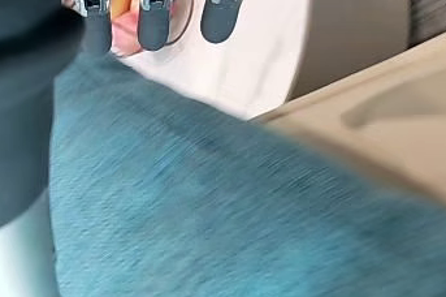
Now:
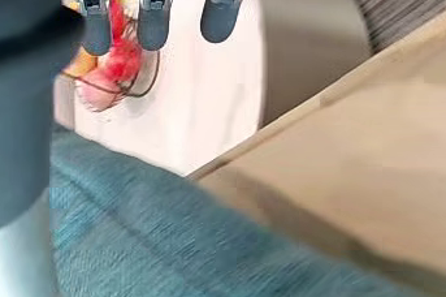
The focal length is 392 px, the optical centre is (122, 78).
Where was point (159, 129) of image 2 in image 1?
[186, 77]
